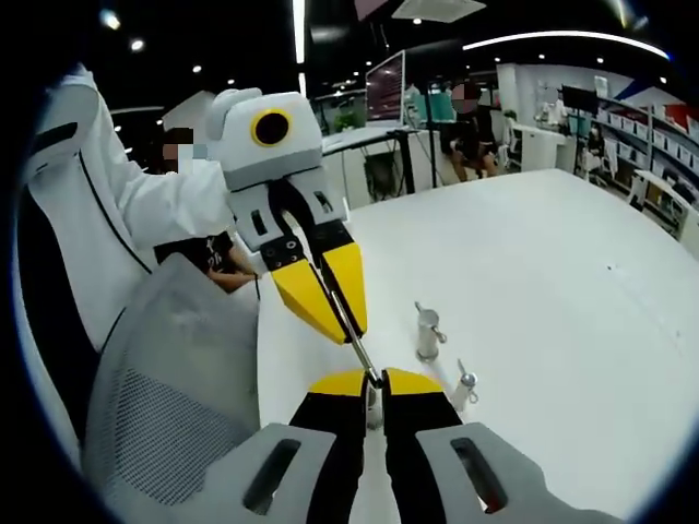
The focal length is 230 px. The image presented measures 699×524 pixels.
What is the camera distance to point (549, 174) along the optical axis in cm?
63.1

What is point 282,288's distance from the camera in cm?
10.9

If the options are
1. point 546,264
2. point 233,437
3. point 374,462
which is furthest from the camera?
point 546,264

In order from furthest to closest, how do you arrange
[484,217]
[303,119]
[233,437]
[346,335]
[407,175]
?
[407,175] → [484,217] → [233,437] → [303,119] → [346,335]

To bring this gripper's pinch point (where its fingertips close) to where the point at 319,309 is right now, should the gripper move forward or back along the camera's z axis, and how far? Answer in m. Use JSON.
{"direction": "back", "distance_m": 0.021}

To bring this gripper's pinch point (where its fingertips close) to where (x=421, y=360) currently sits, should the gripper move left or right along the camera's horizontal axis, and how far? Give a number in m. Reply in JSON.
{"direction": "right", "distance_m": 0.058}

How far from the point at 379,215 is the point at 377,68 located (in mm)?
574

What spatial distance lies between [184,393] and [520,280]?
457 mm

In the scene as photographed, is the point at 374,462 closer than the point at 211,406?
Yes

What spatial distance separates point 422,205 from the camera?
529 mm

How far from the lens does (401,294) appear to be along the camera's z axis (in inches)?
12.39

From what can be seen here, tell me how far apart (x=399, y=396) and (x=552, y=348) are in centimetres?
23.5

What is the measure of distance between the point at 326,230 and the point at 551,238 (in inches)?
17.40

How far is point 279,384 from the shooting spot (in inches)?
9.10

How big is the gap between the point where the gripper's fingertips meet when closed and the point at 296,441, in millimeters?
82

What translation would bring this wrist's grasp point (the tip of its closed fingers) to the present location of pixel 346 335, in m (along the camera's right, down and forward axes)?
(-0.012, -0.030, -0.021)

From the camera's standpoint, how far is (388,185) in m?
2.07

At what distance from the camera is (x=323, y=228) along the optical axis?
135mm

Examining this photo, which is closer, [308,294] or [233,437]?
[308,294]

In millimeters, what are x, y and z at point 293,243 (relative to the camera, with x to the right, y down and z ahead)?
(-39, -13, 125)

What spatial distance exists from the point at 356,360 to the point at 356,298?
0.525ft

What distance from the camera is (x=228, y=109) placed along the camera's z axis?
116 millimetres

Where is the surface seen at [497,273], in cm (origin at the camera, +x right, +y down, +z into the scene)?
(20.1, 0.9, 30.6)

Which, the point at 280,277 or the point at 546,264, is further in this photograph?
the point at 546,264

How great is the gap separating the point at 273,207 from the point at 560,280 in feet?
1.27

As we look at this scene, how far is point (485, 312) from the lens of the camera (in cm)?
25.8

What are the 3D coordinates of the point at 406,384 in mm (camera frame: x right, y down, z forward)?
(19, 50, 89)
